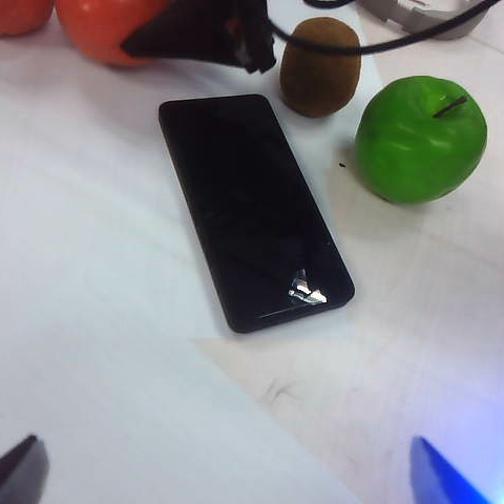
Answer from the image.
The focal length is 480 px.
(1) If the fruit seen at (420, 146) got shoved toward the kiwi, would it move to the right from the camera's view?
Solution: no
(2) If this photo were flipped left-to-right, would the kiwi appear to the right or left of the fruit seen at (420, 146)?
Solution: right
